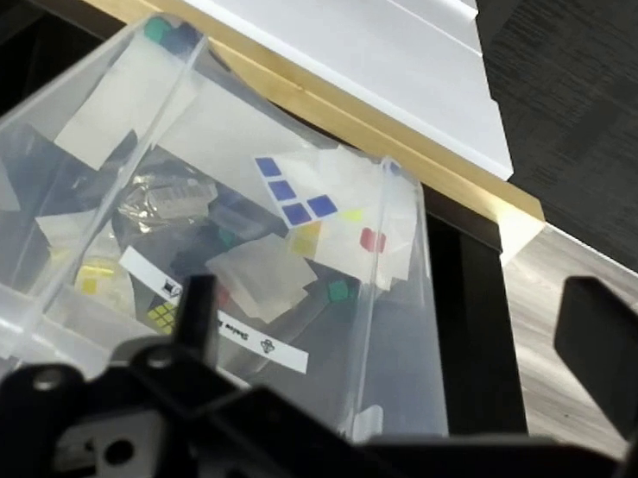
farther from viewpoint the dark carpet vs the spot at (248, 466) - The dark carpet.
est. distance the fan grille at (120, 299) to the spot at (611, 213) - No fan grille in view.
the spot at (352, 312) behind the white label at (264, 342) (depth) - 5 centimeters.
